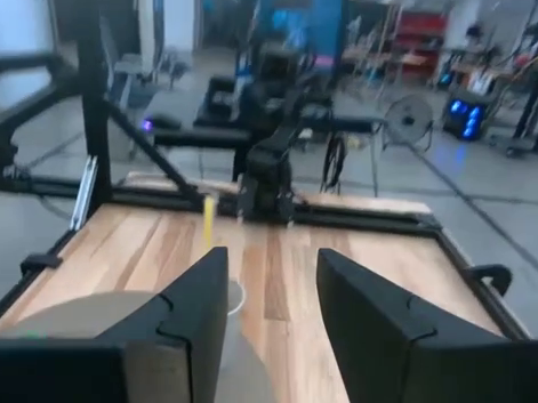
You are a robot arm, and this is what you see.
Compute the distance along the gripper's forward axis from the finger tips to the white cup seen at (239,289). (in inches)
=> around 10.8in
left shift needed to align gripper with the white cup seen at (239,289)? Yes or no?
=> yes
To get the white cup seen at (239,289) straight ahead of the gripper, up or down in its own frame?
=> down
